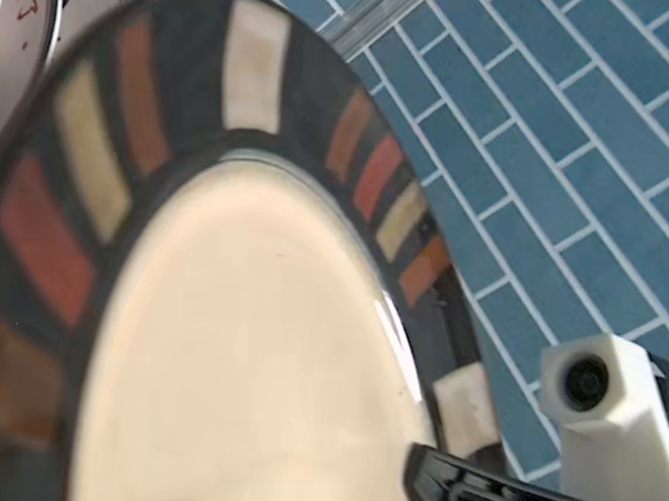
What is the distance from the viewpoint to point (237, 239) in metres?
0.145

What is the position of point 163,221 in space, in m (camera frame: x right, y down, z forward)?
(-0.032, -0.005, 0.119)

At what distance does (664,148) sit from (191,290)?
64.6 cm

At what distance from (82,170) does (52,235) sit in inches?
0.44

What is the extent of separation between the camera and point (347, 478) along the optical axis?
7.08 inches

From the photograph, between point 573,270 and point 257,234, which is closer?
point 257,234

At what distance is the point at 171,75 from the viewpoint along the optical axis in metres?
0.115

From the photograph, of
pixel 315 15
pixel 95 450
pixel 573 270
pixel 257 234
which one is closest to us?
pixel 95 450

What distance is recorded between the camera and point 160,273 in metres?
0.119

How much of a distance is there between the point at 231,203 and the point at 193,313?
0.080 feet

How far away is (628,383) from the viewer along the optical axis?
259 mm

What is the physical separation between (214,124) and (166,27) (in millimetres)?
23

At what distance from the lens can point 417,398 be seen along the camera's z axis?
216mm

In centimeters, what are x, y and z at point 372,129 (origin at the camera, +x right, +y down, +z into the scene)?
(0.8, -3.1, 20.1)

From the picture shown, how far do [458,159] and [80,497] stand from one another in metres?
0.699

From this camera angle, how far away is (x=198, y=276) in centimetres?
13.1

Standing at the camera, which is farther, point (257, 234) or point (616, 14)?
point (616, 14)

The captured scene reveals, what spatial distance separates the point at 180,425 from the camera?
0.402ft

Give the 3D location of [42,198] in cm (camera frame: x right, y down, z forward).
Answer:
(-3.8, -0.6, 8.2)

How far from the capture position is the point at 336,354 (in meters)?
0.183

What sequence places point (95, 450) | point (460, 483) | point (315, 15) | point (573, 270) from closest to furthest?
1. point (95, 450)
2. point (460, 483)
3. point (573, 270)
4. point (315, 15)

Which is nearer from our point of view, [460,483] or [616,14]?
[460,483]

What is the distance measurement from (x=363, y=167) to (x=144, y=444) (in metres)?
0.106
